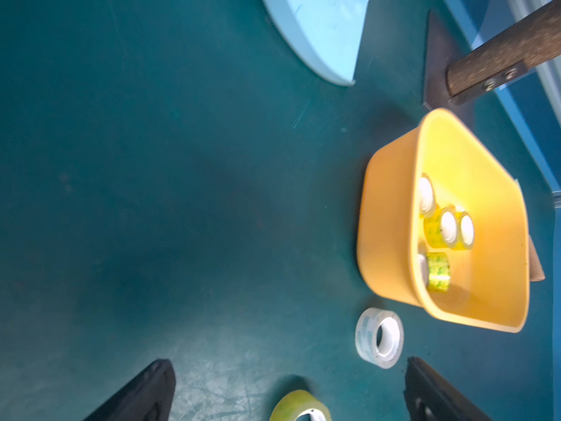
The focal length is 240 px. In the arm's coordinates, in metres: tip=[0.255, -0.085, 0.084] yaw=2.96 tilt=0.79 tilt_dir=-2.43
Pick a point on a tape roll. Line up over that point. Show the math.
Tape roll: at (381, 354)
Going straight down, the gripper lands at: (233, 319)
Gap right in the picture: about 0.132 m
Gap up in the picture: about -0.043 m
Picture right, in the arm's axes = (cos(yaw), sin(yaw)) = (cos(2.96), sin(2.96)) = (-0.984, 0.181)
Picture up, in the arm's axes = (-sin(yaw), cos(yaw)) = (-0.181, -0.984)
Move = gap right * picture right + gap up * picture up = 0.132 * (-0.984, 0.181) + (-0.043) * (-0.181, -0.984) = (-0.122, 0.066) m
New position = tip + move = (0.255, -0.085) + (-0.122, 0.066) = (0.133, -0.019) m
Distance to move = sqrt((-0.122)^2 + 0.066^2) = 0.139 m
Lined up before moving (within 0.02 m)? 0.139 >= 0.02, so no
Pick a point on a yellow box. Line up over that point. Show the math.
Yellow box: at (486, 299)
Going straight down, the gripper lands at: (233, 319)
Gap right in the picture: about 0.308 m
Gap up in the picture: about -0.012 m (measured in the arm's xy plane; from this camera angle, the point appears above the landing spot)
Picture right, in the arm's axes = (cos(yaw), sin(yaw)) = (cos(2.96), sin(2.96)) = (-0.984, 0.181)
Picture up, in the arm's axes = (-sin(yaw), cos(yaw)) = (-0.181, -0.984)
Move = gap right * picture right + gap up * picture up = 0.308 * (-0.984, 0.181) + (-0.012) * (-0.181, -0.984) = (-0.301, 0.068) m
New position = tip + move = (0.255, -0.085) + (-0.301, 0.068) = (-0.046, -0.017) m
Distance to move = sqrt((-0.301)^2 + 0.068^2) = 0.309 m
Lined up before moving (within 0.02 m)? 0.309 >= 0.02, so no
